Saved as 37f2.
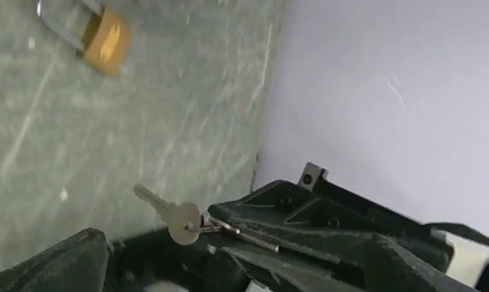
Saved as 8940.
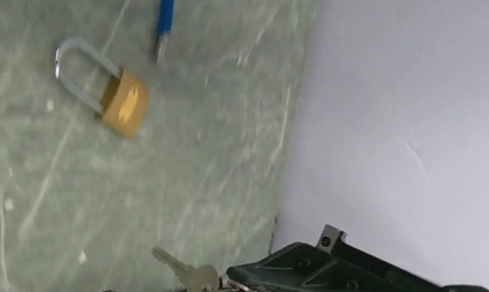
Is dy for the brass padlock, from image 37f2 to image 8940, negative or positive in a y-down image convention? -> positive
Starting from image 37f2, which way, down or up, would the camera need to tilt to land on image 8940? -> up
